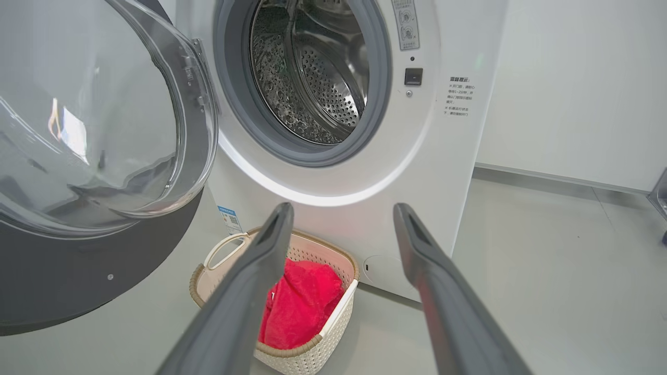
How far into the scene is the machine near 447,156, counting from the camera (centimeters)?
About 33.7 cm.
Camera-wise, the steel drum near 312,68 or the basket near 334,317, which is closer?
The basket.
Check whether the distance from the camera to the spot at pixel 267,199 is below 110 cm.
Yes.
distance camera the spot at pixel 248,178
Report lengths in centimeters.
About 54.8 cm.
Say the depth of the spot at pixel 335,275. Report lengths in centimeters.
About 49.8 cm.
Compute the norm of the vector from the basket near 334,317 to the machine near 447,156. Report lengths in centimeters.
About 27.6 cm.
